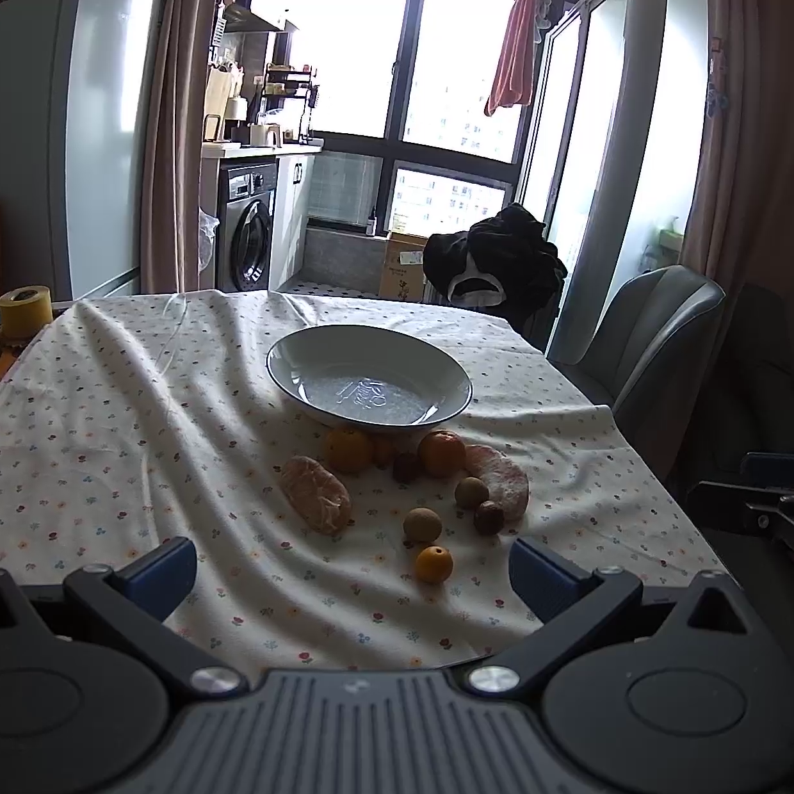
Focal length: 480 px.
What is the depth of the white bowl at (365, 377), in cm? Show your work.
True span ≈ 20.4 cm
Opposite edges: (267, 367), (471, 389)
Span in pixels = sqrt((471 - 267)^2 + (389 - 367)^2) = 205 px
Depth = focal length * true span / span in pixels = 480 * 20.4 / 205 = 47.8 cm
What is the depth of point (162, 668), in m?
0.060
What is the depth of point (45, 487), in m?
0.319
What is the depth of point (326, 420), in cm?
40.5
